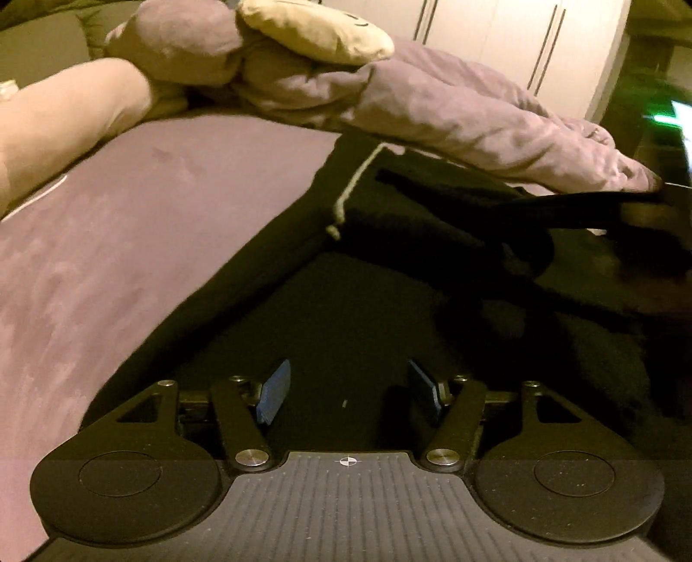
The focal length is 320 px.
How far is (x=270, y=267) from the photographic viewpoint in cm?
21.8

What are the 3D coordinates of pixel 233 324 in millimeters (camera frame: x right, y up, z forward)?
(-70, -23, 183)

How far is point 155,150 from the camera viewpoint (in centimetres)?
36.0

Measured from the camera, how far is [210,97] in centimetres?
53.1

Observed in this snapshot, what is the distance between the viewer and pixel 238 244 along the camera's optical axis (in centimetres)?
26.3

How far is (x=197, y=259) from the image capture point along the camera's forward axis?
24.0 centimetres

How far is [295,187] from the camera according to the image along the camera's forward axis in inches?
13.93

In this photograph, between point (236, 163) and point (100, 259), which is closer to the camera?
point (100, 259)

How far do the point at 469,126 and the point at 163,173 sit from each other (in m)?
0.496

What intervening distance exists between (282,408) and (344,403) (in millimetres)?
32

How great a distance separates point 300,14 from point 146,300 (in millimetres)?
508

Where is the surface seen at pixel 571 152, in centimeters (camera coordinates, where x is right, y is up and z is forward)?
(46.0, 27.8, 51.4)

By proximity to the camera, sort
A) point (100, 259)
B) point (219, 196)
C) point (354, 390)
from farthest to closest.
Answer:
point (219, 196) > point (100, 259) > point (354, 390)

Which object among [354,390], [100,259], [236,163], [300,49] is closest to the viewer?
[354,390]

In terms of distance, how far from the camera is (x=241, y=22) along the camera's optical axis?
40.0 centimetres

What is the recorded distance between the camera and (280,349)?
176 mm

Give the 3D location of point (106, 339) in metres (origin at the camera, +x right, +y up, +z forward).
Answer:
(-0.164, -0.036, 0.169)

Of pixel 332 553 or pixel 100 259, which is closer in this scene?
pixel 332 553

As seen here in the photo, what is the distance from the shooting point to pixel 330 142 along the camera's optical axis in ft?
1.589

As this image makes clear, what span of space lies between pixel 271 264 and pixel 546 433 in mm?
195

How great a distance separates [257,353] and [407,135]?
0.487 meters

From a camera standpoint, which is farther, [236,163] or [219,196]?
[236,163]

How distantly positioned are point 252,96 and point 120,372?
1.791 ft
